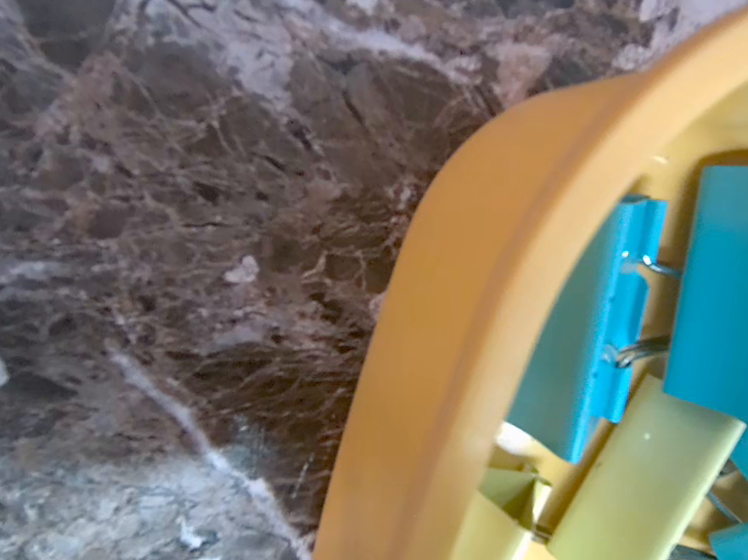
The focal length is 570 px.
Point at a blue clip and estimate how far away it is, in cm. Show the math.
Location: (576, 379)
Opposite edges: (551, 450), (649, 199)
Size in the image = sqrt((649 - 551)**2 + (450 - 199)**2) = 269 px
True size ~ 5.3 cm
Distance from the camera = focal length * true size / size in the image = 570 * 5.3 / 269 = 11.2 cm
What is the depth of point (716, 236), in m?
0.124
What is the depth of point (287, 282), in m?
0.117
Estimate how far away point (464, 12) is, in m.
0.111
